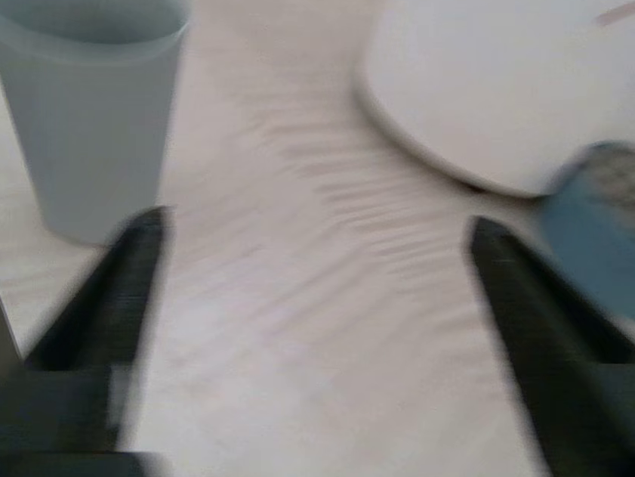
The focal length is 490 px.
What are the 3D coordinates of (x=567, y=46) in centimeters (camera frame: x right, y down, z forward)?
(13.8, -10.6, 28.4)

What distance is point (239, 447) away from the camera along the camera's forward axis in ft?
0.654

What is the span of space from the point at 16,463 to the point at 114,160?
0.564 feet

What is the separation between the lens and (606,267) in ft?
1.024

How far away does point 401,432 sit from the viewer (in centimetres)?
22.7

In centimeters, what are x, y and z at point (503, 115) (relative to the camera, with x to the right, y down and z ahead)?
(11.6, -7.7, 31.8)

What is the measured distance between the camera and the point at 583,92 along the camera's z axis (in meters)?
0.298

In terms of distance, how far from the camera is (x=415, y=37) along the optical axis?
1.120ft

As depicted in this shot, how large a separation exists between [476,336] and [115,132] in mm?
214

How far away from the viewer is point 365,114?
1.270 ft

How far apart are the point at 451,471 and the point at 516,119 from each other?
211 mm

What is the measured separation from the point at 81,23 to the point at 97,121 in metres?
0.059

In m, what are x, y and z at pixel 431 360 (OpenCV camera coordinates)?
(0.058, 0.063, 0.259)

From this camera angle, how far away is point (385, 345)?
0.257 meters

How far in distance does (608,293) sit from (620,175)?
0.078 metres

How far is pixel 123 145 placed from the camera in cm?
20.9

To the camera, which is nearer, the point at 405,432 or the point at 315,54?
the point at 405,432

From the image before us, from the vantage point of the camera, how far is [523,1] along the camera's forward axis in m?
0.281

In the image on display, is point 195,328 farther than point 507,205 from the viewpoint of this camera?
No

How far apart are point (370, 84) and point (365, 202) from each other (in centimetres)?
11.8

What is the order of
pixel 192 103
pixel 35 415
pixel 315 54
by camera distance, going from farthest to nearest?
pixel 315 54
pixel 192 103
pixel 35 415

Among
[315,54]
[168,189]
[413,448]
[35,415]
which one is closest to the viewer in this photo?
[35,415]
